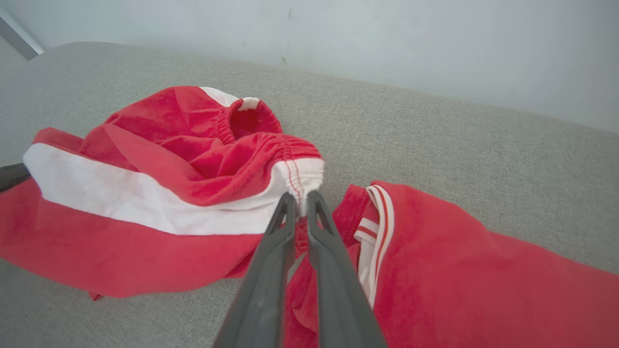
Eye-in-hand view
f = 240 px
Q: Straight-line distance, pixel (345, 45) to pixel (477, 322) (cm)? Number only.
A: 41.6
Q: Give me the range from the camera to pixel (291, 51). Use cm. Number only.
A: 45.9
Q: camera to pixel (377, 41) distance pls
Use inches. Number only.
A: 15.0
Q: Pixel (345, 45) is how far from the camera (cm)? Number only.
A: 40.9
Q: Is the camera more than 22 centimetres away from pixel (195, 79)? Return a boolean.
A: True
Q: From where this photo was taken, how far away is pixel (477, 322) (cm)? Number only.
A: 12.2
